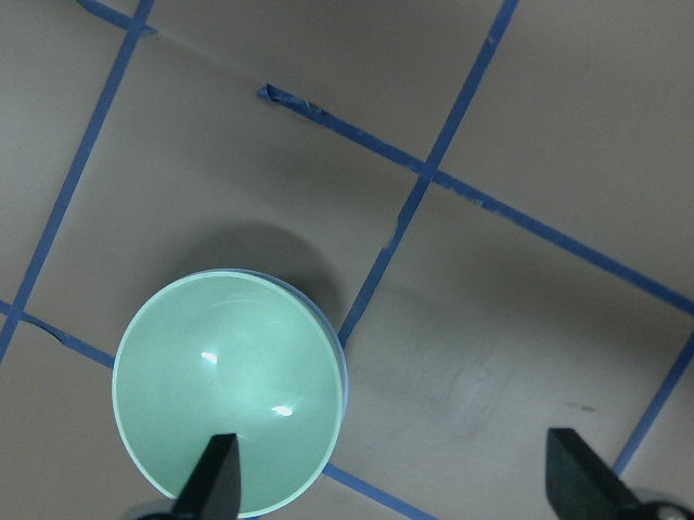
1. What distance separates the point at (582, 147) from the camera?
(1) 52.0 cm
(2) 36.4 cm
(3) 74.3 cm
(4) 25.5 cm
2
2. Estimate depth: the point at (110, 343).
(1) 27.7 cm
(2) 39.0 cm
2
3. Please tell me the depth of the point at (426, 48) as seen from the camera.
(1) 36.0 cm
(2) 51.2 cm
1
